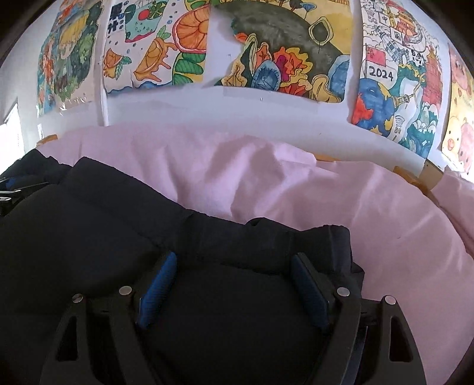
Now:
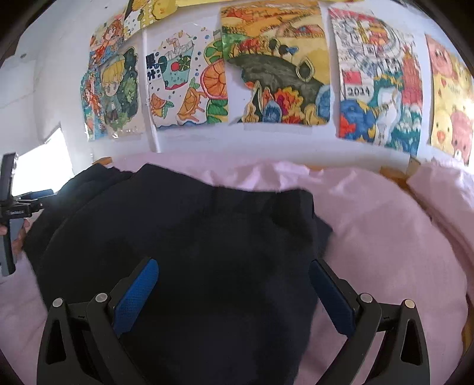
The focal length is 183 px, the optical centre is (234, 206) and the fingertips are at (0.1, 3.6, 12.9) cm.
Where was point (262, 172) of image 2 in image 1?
[251, 157]
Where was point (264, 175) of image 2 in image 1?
[254, 162]
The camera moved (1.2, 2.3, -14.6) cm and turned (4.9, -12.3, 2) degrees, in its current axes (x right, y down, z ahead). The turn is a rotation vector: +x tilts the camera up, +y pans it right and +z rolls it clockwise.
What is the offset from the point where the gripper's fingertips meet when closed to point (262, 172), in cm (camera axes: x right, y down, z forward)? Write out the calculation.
Same point in image 1: (251, 157)
Lens distortion: small
Corrected for the turn = (251, 157) rotated by (-4.9, 12.3, -2) degrees = (290, 170)
Parallax in x = 290 − 262 = 28 px
Pixels from centre = 290 − 234 = 56 px
Depth = (focal length × move right − pixels from centre × move ahead) ÷ parallax = (183 × 1.2 − 56 × (-14.6)) ÷ 28 = (219.6 − (-817.6)) ÷ 28 = 1037.2 ÷ 28 = 37.0 cm
Right of the camera ≈ 5.8 cm
Down from the camera ≈ -7.0 cm
From the fingertips = (right, down, depth) − fingertips = (5.8, -7.0, 37.0) − (0.1, 3.6, 12.9) = (5.7, -10.6, 24.1) cm
Is that point where the fingertips would close? no
